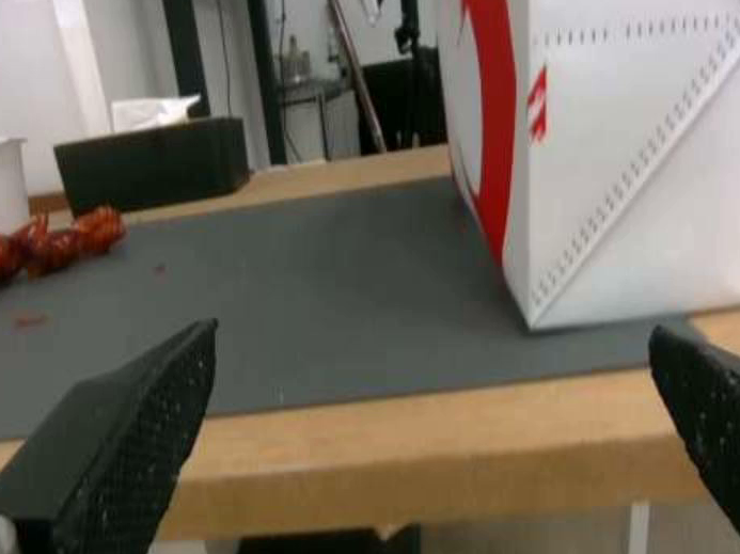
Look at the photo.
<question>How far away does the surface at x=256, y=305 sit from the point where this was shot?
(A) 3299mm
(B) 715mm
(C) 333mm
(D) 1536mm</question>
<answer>(C) 333mm</answer>
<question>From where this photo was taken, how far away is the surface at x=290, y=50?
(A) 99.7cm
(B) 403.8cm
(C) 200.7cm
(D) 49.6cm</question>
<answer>(C) 200.7cm</answer>
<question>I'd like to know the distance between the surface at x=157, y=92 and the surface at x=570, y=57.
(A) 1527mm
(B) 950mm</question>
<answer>(B) 950mm</answer>
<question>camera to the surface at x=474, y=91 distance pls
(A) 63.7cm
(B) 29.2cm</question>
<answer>(B) 29.2cm</answer>
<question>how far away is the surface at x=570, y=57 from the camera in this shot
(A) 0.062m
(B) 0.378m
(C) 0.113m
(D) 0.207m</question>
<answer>(D) 0.207m</answer>
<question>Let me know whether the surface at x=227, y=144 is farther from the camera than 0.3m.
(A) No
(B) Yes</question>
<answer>(B) Yes</answer>
